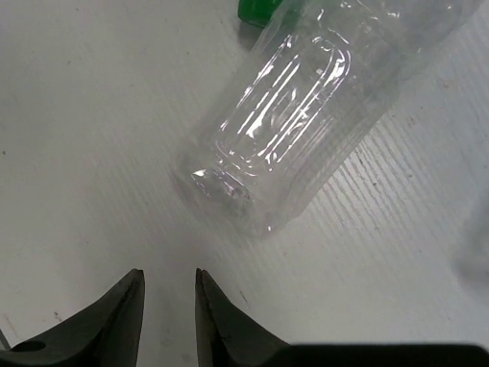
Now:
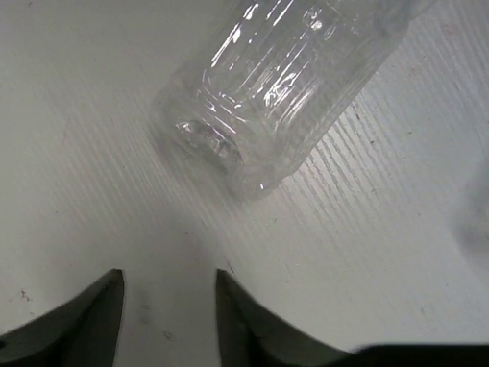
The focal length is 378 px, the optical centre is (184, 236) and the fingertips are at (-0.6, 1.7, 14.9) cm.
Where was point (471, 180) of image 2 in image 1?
[469, 220]
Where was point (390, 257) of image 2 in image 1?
[393, 290]
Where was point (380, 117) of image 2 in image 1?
[382, 162]
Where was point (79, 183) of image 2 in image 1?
[107, 216]
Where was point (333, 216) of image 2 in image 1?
[339, 251]
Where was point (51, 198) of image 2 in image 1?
[82, 228]
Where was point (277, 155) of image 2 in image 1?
[281, 203]
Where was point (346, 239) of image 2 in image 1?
[350, 273]
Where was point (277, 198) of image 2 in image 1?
[287, 234]
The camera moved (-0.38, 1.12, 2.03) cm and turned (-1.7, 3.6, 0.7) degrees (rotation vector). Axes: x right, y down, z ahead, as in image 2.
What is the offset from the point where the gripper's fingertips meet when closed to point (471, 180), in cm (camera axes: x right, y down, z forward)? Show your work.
In image 1: (469, 220)
Lens distortion: small
Without the rotation = (469, 220) rotated by (1.7, -3.6, -0.7) degrees = (434, 206)
Parallax in x = 434 - 471 = -37 px
Pixels from centre = 434 - 184 = 250 px
Depth = (focal length * move right - pixels from centre * move ahead) / parallax = (378 * (-0.38) - 250 * 2.03) / (-37) = (-143.64 - 507.5) / (-37) = -651.14 / (-37) = 17.6 cm
Right of the camera: about 13.6 cm
Down from the camera: about -2.7 cm
Offset = (right, down, depth) - fingertips = (13.6, -2.7, 17.6) - (-0.6, 1.7, 14.9) = (14.2, -4.4, 2.7) cm
If I closed now, would that point be between the fingertips? no
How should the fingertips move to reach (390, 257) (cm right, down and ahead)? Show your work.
In image 1: (393, 290)
Lens distortion: small
Without the rotation = (393, 290) rotated by (1.7, -3.6, -0.7) degrees = (363, 275)
Parallax in x = 363 - 390 = -27 px
Pixels from centre = 363 - 184 = 179 px
Depth = (focal length * move right - pixels from centre * move ahead) / parallax = (378 * (-0.38) - 179 * 2.03) / (-27) = (-143.64 - 363.37) / (-27) = -507.01 / (-27) = 18.8 cm
Right of the camera: about 10.4 cm
Down from the camera: about 1.1 cm
Offset = (right, down, depth) - fingertips = (10.4, 1.1, 18.8) - (-0.6, 1.7, 14.9) = (11.0, -0.6, 3.9) cm
If I closed now, would that point be between the fingertips? no
